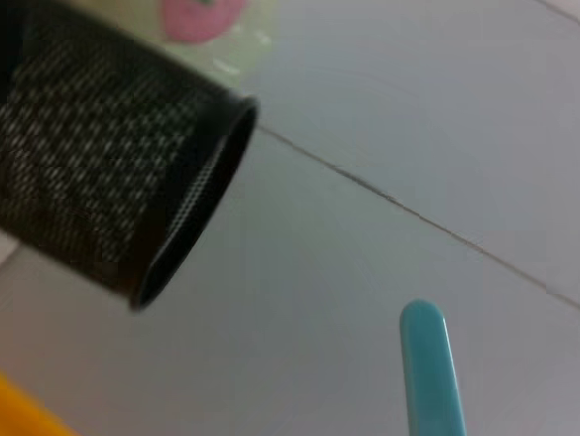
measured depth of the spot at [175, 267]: 23.5 centimetres.
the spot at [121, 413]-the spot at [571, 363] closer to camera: The spot at [121, 413].
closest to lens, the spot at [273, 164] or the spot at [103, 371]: The spot at [103, 371].
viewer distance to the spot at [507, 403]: 41.3 centimetres.
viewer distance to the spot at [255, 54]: 43.2 centimetres.
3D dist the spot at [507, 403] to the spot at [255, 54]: 30.0 centimetres.
